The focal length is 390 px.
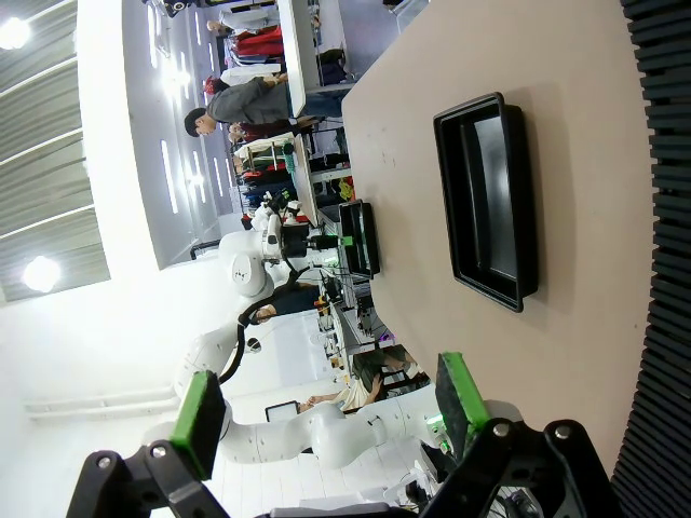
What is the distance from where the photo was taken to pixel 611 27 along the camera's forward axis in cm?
17.1

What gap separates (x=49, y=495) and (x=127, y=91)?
15.575ft

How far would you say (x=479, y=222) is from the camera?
410mm

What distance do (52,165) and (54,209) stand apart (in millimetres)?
544

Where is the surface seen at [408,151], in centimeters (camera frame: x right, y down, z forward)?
(9.5, -18.4, 58.8)

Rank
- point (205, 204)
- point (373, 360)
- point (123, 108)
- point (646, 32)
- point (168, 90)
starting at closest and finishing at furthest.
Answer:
point (646, 32)
point (373, 360)
point (123, 108)
point (168, 90)
point (205, 204)

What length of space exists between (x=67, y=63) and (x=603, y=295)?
17.626 ft

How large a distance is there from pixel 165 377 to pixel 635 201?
16.905ft

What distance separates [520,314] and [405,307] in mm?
422

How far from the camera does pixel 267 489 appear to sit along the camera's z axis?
2.961 meters

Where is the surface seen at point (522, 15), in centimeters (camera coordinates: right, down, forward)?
(14.3, -20.8, 25.0)

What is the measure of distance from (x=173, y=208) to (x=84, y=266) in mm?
1442

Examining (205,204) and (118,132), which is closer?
(118,132)

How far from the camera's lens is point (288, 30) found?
1722mm

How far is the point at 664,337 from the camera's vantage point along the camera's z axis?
17.1 centimetres

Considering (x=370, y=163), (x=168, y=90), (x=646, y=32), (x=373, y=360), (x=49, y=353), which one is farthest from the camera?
(x=168, y=90)

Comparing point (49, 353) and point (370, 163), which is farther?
point (49, 353)

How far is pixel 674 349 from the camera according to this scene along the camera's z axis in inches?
6.45

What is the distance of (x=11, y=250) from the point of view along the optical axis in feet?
12.203

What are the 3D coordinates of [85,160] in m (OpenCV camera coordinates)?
(-3.074, -1.280, 3.733)

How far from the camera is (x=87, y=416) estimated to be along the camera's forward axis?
4342 mm

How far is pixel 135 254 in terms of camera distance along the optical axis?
13.347 feet

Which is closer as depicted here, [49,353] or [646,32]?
[646,32]
